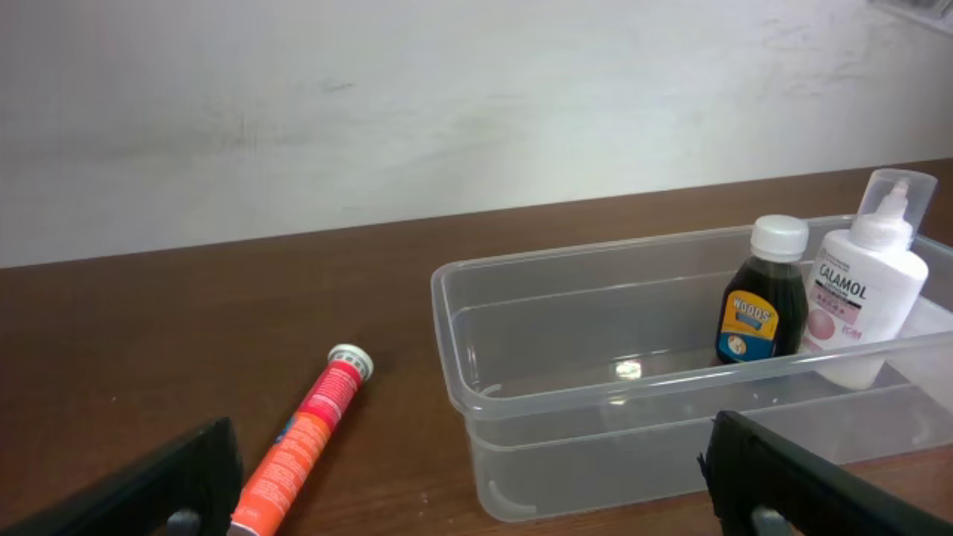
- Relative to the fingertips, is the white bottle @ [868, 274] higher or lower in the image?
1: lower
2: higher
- 2: higher
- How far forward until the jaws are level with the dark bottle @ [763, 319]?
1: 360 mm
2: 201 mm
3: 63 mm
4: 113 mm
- 2: 201 mm
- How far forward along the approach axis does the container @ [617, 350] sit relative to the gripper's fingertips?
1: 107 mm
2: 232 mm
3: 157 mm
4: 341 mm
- 2: 232 mm
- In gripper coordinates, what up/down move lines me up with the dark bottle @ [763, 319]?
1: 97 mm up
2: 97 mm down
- 2: 97 mm down
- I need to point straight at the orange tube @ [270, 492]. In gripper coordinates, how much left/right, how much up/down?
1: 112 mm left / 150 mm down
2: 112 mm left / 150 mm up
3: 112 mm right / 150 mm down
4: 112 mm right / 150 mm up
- 1: 112 mm left / 150 mm down
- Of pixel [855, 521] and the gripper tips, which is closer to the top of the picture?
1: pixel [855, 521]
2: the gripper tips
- 2: the gripper tips
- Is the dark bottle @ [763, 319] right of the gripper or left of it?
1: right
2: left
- 1: right
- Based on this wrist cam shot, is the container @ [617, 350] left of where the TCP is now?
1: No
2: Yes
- 1: No
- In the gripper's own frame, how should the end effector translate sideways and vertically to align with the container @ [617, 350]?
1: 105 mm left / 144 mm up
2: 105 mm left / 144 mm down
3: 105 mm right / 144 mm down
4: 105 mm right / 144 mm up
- 3: 105 mm right / 144 mm down
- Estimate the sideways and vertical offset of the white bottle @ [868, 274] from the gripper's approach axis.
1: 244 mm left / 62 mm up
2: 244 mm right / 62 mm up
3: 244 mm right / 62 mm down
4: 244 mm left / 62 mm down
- 3: 244 mm right / 62 mm down
